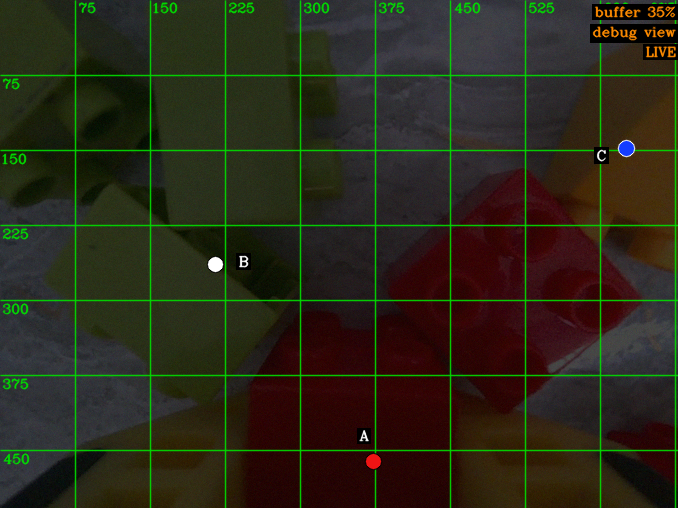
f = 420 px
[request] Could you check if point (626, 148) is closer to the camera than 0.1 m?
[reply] yes
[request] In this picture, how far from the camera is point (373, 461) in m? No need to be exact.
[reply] 0.06
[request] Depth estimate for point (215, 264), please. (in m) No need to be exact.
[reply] 0.06
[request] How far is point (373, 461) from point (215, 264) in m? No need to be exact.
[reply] 0.04
